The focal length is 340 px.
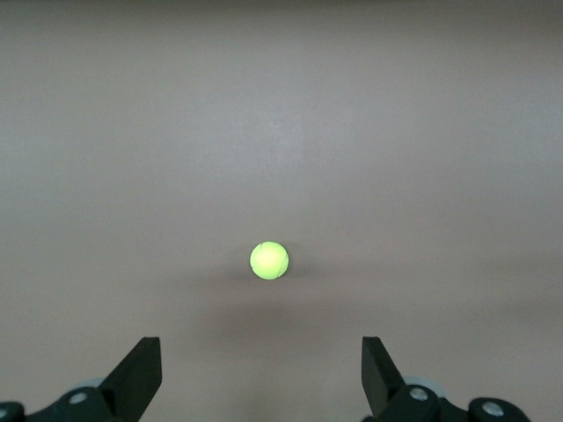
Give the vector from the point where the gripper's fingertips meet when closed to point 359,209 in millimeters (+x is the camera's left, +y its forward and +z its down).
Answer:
(-139, 420, -71)

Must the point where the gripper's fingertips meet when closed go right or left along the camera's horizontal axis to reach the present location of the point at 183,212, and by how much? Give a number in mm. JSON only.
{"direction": "left", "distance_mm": 163}

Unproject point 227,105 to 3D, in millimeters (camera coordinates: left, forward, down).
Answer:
(95, 567, -183)

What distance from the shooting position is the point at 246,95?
1.852 feet

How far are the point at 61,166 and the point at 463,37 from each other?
70.3 centimetres

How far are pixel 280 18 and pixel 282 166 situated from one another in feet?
0.778

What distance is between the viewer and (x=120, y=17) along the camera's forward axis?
1.788 feet

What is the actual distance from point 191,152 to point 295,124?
7.13 inches

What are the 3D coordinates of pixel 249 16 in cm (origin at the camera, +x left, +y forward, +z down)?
(5.6, 54.7, -32.1)

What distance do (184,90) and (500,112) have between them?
1.737ft

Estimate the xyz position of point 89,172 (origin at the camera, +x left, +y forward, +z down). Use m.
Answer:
(0.333, 0.579, -0.072)

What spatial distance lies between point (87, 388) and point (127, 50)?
583mm

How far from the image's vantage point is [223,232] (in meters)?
0.588

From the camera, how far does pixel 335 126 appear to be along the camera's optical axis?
0.570 meters

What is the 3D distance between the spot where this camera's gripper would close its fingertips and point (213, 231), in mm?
439

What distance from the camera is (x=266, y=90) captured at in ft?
1.848

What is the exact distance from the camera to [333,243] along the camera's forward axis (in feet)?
1.933

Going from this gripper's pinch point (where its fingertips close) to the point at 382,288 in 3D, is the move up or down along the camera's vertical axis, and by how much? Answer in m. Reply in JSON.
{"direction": "down", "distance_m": 0.067}

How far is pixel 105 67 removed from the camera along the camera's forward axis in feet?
1.829

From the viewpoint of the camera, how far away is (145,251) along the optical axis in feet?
1.935

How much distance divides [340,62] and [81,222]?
1.693ft

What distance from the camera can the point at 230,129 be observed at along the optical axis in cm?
57.1
